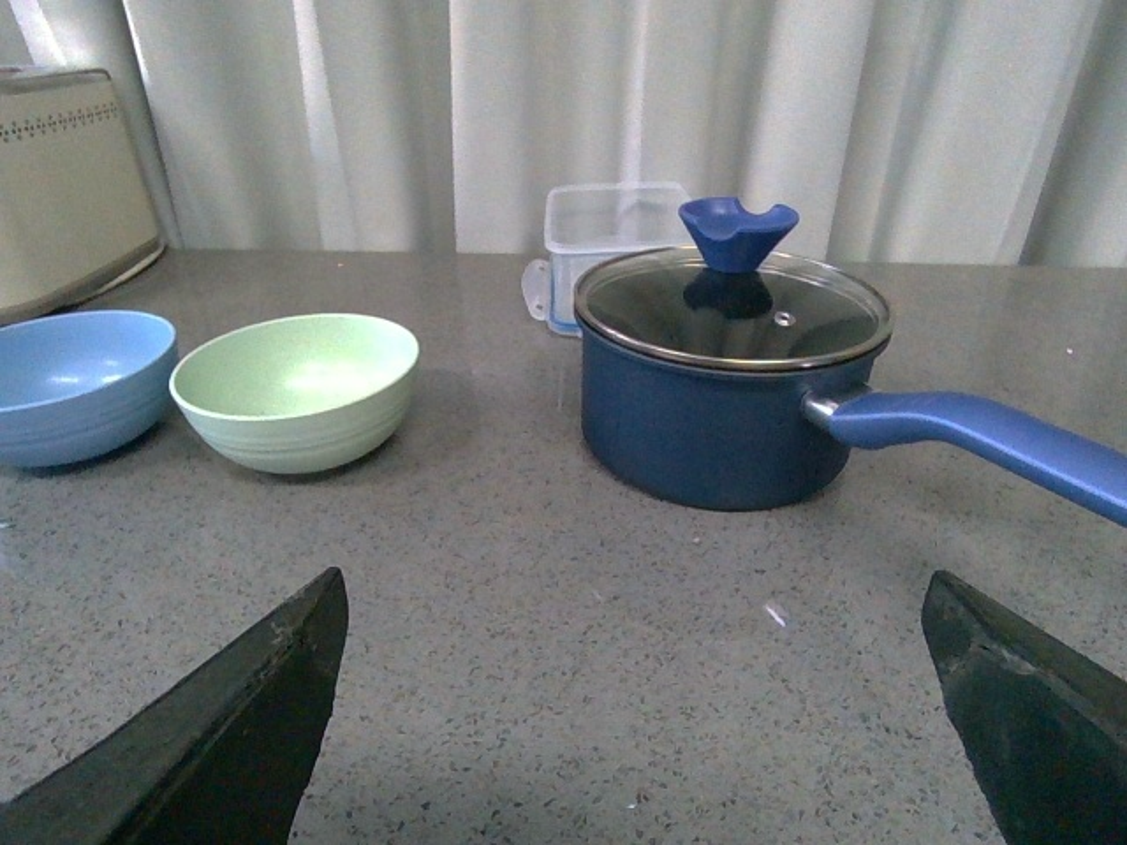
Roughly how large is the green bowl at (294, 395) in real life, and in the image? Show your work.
True span ≈ 12.4 cm
Edges: (171, 393), (411, 393)
Span in the image = 411 - 171 = 240 px
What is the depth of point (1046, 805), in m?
0.079
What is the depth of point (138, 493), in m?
0.376
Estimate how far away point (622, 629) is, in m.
0.290
